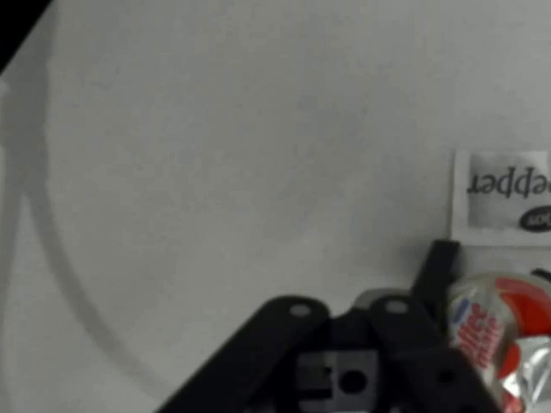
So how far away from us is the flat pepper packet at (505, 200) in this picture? Looks like 6.3 inches.
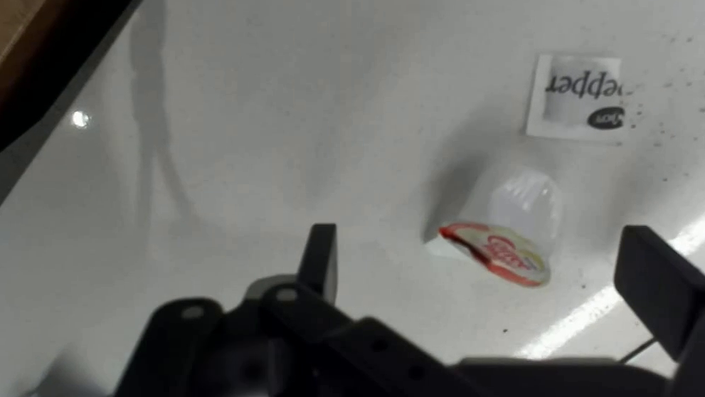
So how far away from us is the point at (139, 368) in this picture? Looks like 3.7 inches.
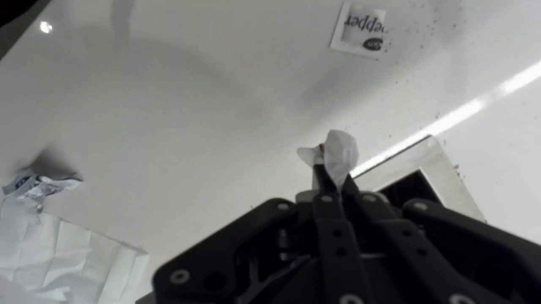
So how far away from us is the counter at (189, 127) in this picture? Looks like 8.4 inches.
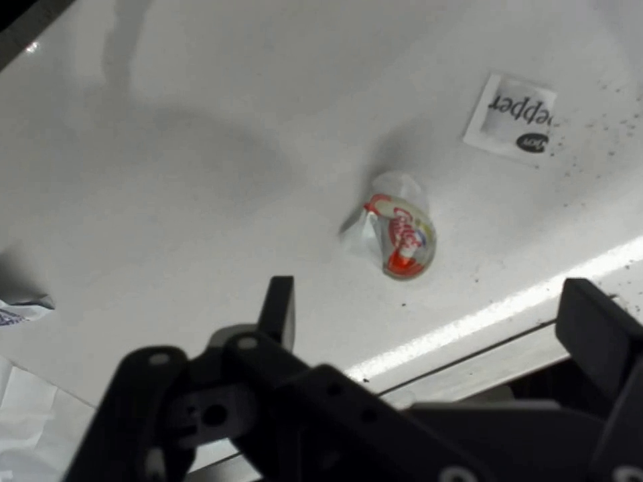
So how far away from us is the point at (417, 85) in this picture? Looks like 7.0 inches.
